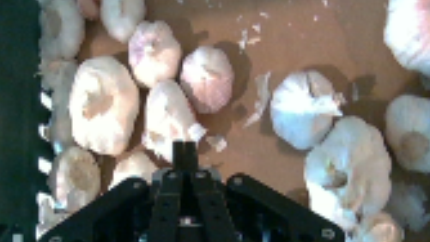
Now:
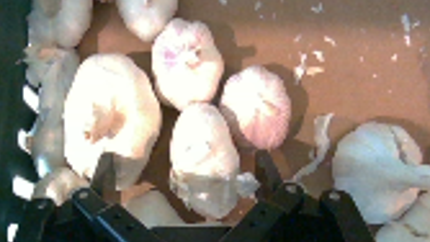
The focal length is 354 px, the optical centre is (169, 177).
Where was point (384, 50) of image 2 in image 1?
[308, 14]
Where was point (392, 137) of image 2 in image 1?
[306, 80]
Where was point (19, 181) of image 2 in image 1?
[42, 161]
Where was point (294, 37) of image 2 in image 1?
[237, 17]
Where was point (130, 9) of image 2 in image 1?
[109, 21]
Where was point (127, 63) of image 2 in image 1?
[110, 61]
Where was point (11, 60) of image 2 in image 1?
[30, 75]
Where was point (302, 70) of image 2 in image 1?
[244, 42]
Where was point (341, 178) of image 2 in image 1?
[275, 119]
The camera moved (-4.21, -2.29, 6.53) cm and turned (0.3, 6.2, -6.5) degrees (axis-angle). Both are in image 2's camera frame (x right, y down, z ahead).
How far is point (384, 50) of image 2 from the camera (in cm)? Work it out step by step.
In image 1: (308, 14)
Lens distortion: too large to triangulate
Depth: about 20.3 cm
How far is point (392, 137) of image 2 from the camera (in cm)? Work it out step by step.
In image 1: (306, 80)
Lens distortion: too large to triangulate
Depth: about 17.4 cm
